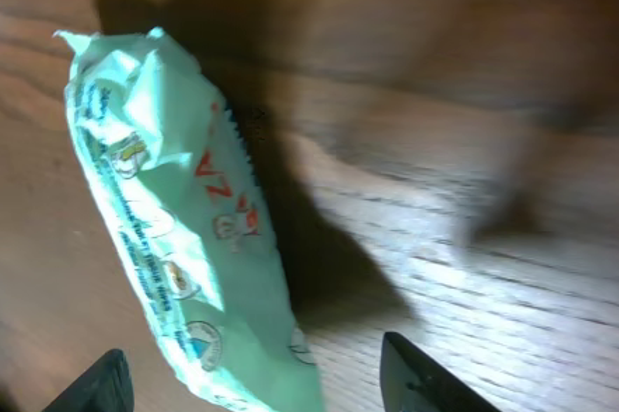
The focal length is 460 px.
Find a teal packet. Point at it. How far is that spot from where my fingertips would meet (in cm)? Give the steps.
Where the fingertips would meet: at (241, 379), depth ≈ 9.5 cm
Teal packet: at (157, 145), depth ≈ 9.3 cm
Forward = object depth - fingertip depth = 9.3 - 9.5 = -0.2 cm
Right of the fingertips ≈ -1.7 cm
Down from the fingertips ≈ -4.9 cm
Distance = √(forward² + right² + down²) = √((-0.2)² + (-1.7)² + (-4.9)²) = 5.2 cm
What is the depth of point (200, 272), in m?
0.109
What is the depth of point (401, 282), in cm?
11.7
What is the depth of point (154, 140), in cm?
9.3
